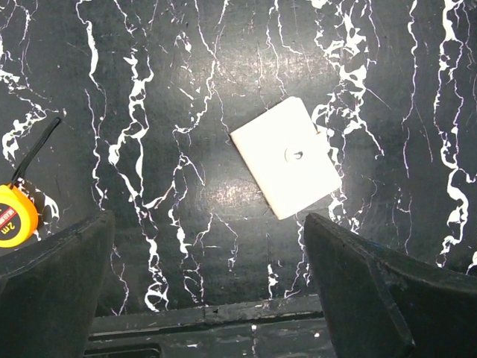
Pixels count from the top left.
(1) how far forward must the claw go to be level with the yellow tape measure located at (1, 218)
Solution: Something like 9.6 centimetres.
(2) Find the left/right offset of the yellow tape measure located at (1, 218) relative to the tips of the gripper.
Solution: 21.1 centimetres left.
